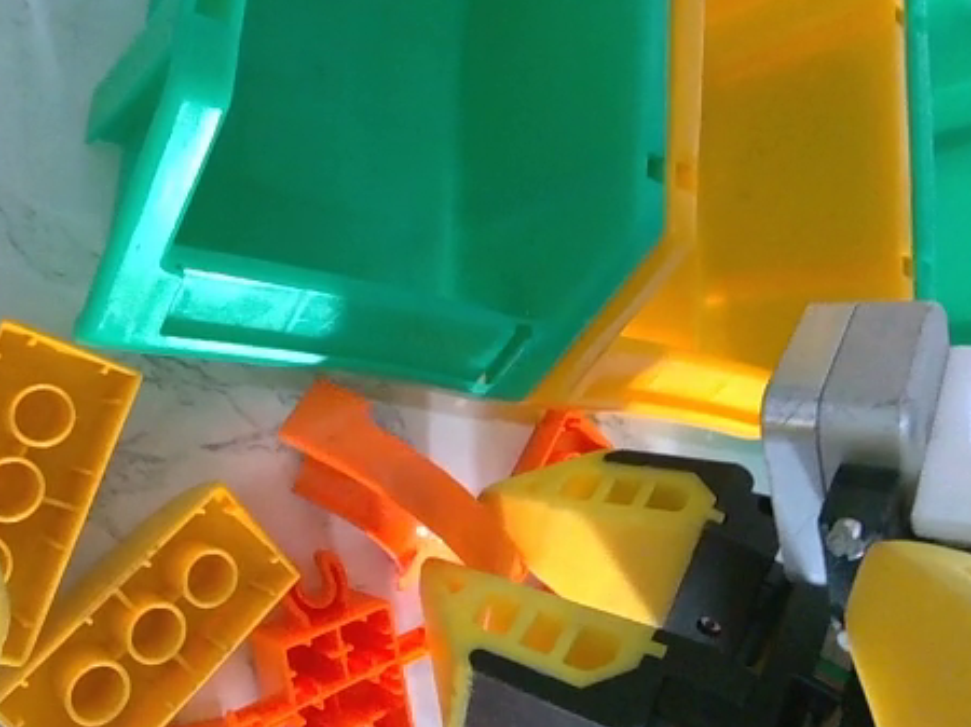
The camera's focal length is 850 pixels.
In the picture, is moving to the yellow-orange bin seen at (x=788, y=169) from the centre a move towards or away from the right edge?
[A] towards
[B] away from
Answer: [A]
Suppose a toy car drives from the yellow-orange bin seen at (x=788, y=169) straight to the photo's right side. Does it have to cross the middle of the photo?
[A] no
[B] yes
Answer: [A]
